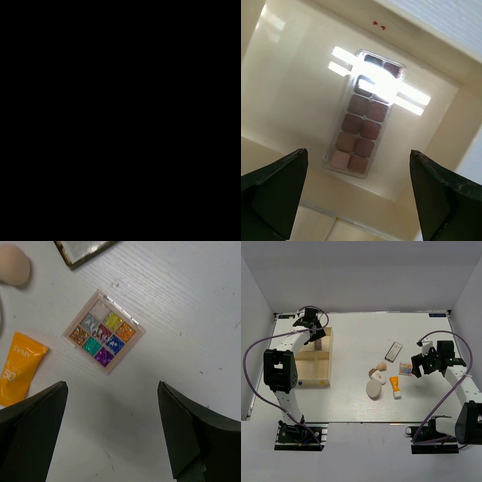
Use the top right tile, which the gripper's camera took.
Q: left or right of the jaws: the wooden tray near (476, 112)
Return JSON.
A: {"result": "right"}
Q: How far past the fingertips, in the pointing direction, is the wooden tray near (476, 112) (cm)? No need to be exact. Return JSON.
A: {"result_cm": 5}
